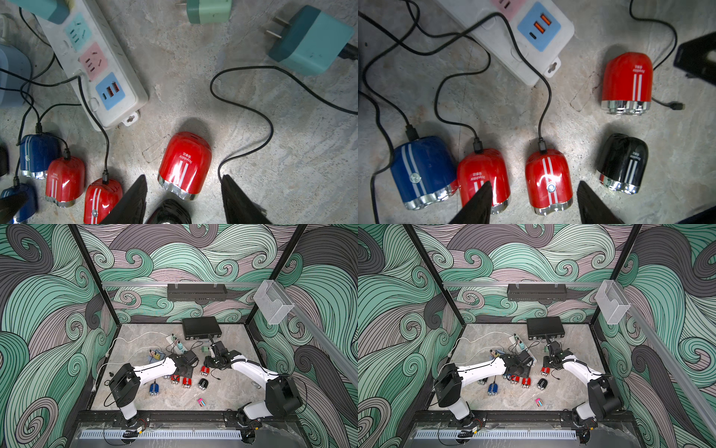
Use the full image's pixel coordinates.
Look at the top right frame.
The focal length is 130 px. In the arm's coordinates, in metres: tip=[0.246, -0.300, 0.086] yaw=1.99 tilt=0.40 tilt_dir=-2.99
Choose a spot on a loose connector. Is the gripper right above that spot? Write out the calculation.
Loose connector: at (677, 106)
Where the gripper would land: (528, 148)
Error right in the picture ≈ 0.220 m
Error up in the picture ≈ 0.052 m
Picture right, in the arm's axes = (cos(yaw), sin(yaw)) = (cos(1.99), sin(1.99)) = (-0.407, 0.913)
Picture up, in the arm's axes = (-sin(yaw), cos(yaw)) = (-0.913, -0.407)
Move = error right × picture right + error up × picture up = 0.220 × (-0.407, 0.913) + 0.052 × (-0.913, -0.407) = (-0.137, 0.180) m
Goal = tip + move = (0.246, -0.300) + (-0.137, 0.180) = (0.109, -0.120) m
Length of the move = √((-0.137)² + 0.180²) = 0.226 m
Lined up (within 0.02 m)? 0.226 ≥ 0.02, so no
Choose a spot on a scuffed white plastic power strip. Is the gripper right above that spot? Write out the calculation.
Scuffed white plastic power strip: at (505, 46)
Where the gripper would land: (528, 148)
Error right in the picture ≈ -0.024 m
Error up in the picture ≈ 0.113 m
Picture right, in the arm's axes = (cos(yaw), sin(yaw)) = (cos(1.99), sin(1.99)) = (-0.407, 0.913)
Picture up, in the arm's axes = (-sin(yaw), cos(yaw)) = (-0.913, -0.407)
Move = error right × picture right + error up × picture up = -0.024 × (-0.407, 0.913) + 0.113 × (-0.913, -0.407) = (-0.093, -0.068) m
Goal = tip + move = (0.246, -0.300) + (-0.093, -0.068) = (0.153, -0.368) m
Length of the move = √((-0.093)² + (-0.068)²) = 0.115 m
Lined up (within 0.02 m)? 0.115 ≥ 0.02, so no
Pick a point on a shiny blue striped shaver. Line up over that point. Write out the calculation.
Shiny blue striped shaver: at (423, 170)
Where the gripper would land: (528, 148)
Error right in the picture ≈ -0.110 m
Error up in the picture ≈ -0.007 m
Picture right, in the arm's axes = (cos(yaw), sin(yaw)) = (cos(1.99), sin(1.99)) = (-0.407, 0.913)
Picture up, in the arm's axes = (-sin(yaw), cos(yaw)) = (-0.913, -0.407)
Move = error right × picture right + error up × picture up = -0.110 × (-0.407, 0.913) + (-0.007) × (-0.913, -0.407) = (0.051, -0.098) m
Goal = tip + move = (0.246, -0.300) + (0.051, -0.098) = (0.297, -0.398) m
Length of the move = √(0.051² + (-0.098)²) = 0.110 m
Lined up before the move (within 0.02 m)? 0.110 ≥ 0.02, so no
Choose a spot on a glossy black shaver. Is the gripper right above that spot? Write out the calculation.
Glossy black shaver: at (623, 161)
Where the gripper would land: (528, 148)
Error right in the picture ≈ 0.116 m
Error up in the picture ≈ -0.009 m
Picture right, in the arm's axes = (cos(yaw), sin(yaw)) = (cos(1.99), sin(1.99)) = (-0.407, 0.913)
Picture up, in the arm's axes = (-sin(yaw), cos(yaw)) = (-0.913, -0.407)
Move = error right × picture right + error up × picture up = 0.116 × (-0.407, 0.913) + (-0.009) × (-0.913, -0.407) = (-0.039, 0.110) m
Goal = tip + move = (0.246, -0.300) + (-0.039, 0.110) = (0.207, -0.190) m
Length of the move = √((-0.039)² + 0.110²) = 0.117 m
Lined up (within 0.02 m)? 0.117 ≥ 0.02, so no
